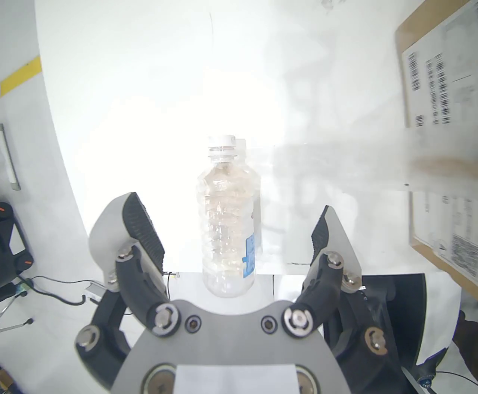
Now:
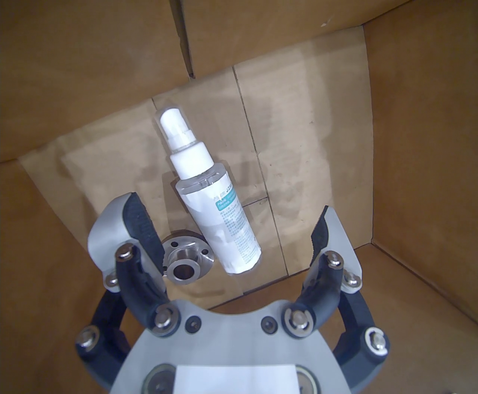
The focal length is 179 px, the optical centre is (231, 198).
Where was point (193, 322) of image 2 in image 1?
on the gripper
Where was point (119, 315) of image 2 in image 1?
on the gripper
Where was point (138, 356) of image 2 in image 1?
on the gripper
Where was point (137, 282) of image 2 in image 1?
on the gripper
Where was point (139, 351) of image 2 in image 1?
on the gripper
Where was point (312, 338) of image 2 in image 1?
on the gripper
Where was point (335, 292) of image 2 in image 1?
on the gripper
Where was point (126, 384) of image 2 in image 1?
on the gripper
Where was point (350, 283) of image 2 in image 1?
on the gripper
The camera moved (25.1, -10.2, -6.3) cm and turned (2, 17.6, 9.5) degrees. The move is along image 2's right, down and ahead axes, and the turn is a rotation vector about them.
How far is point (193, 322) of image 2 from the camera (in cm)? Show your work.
In image 1: it moves with the camera, so can't triangulate
Estimated depth ≈ 6.1 cm
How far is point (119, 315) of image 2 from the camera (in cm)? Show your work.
In image 1: it moves with the camera, so can't triangulate
Estimated depth ≈ 8.0 cm
